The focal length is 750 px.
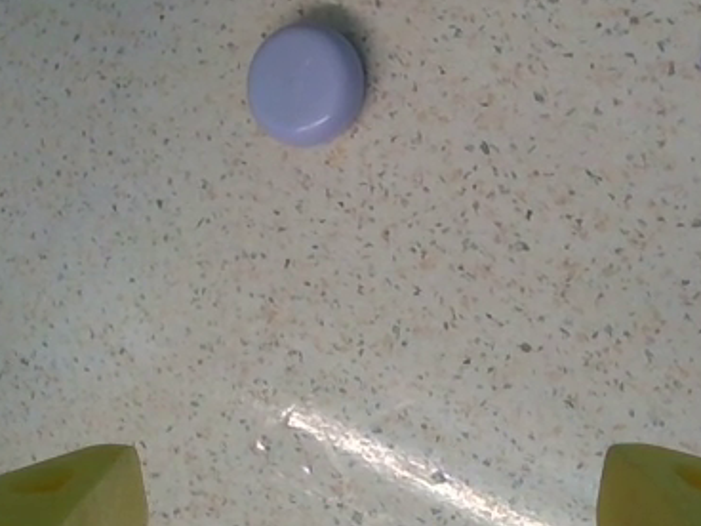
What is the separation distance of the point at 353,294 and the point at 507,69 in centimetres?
10.7

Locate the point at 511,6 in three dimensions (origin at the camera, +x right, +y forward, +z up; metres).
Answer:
(0.059, 0.265, 0.094)

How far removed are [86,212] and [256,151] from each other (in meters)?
0.10

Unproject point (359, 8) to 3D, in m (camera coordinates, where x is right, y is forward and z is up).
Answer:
(0.003, 0.292, 0.102)

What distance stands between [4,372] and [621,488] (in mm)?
381

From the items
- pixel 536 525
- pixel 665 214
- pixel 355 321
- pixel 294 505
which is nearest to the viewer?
pixel 665 214

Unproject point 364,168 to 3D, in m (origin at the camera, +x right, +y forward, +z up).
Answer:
(0.006, 0.297, 0.038)

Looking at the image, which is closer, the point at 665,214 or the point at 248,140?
the point at 665,214

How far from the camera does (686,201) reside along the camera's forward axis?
0.24 m

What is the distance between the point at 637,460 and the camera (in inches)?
3.32

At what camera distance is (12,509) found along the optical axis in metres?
0.07

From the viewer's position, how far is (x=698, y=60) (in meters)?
0.24

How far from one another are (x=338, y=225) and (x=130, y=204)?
111mm

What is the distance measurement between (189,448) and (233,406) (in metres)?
0.03

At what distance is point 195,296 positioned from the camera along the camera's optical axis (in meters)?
0.34

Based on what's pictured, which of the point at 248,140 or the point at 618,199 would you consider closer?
the point at 618,199

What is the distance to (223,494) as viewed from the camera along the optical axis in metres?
0.34

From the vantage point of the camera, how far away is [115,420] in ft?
1.20

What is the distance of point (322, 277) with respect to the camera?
31.0 cm

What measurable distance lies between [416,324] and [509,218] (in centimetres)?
5.6

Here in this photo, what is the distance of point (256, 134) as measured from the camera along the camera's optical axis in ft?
1.05

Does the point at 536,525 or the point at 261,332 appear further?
the point at 261,332

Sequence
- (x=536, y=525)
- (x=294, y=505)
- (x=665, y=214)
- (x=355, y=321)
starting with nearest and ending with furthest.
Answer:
(x=665, y=214) < (x=536, y=525) < (x=355, y=321) < (x=294, y=505)
